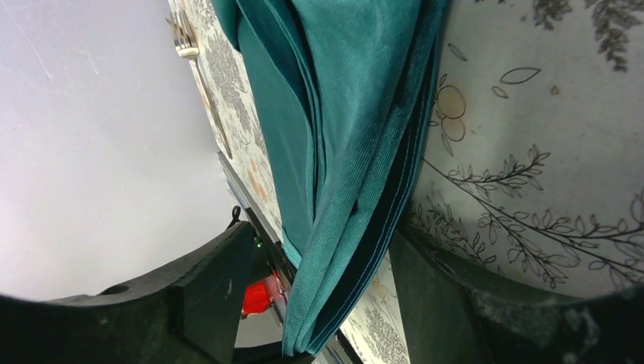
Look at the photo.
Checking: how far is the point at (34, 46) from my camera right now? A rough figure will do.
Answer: approx. 517 millimetres
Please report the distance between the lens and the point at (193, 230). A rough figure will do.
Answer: approx. 809 millimetres
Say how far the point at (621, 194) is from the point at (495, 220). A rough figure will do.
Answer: approx. 34 millimetres
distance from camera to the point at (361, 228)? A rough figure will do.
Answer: approx. 126 millimetres
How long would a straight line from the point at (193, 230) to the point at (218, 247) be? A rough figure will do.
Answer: approx. 762 millimetres
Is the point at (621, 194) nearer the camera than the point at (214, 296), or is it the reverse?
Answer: the point at (621, 194)
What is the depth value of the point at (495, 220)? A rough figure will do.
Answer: approx. 97 millimetres
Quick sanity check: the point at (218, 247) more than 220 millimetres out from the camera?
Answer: nope
